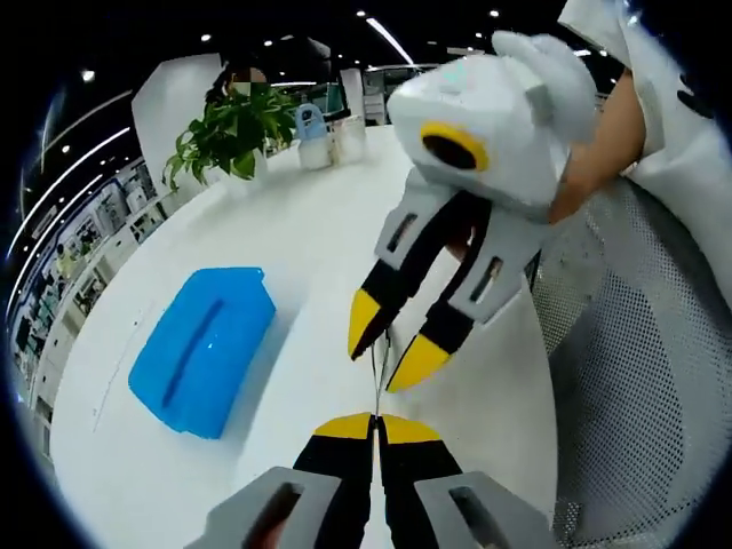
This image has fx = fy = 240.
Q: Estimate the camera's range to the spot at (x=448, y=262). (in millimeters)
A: It's about 269 mm away.
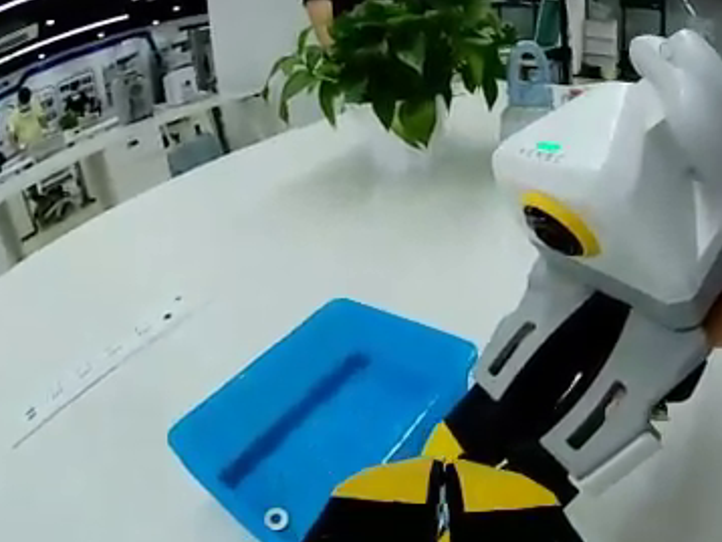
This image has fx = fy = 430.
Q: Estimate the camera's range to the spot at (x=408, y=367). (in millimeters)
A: It's about 305 mm away.
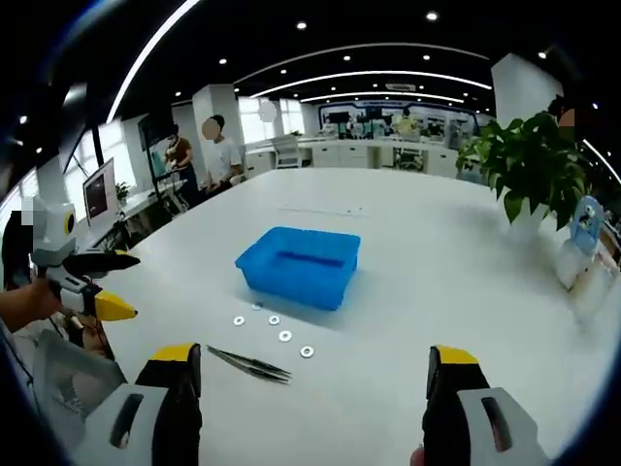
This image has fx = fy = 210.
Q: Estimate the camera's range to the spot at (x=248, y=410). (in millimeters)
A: It's about 158 mm away.
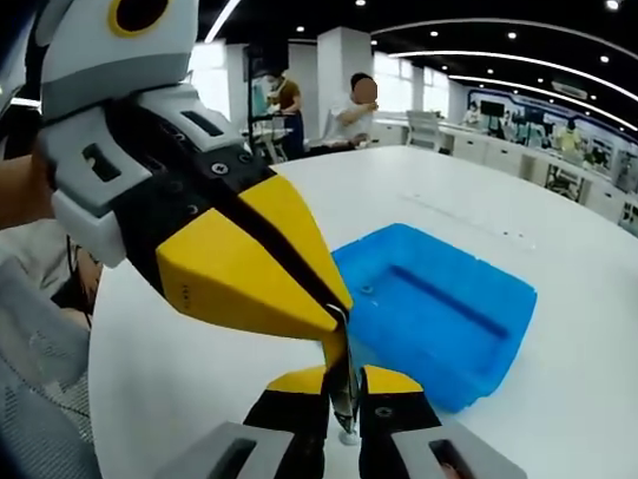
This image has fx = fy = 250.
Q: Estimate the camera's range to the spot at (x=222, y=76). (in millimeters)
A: It's about 3164 mm away.
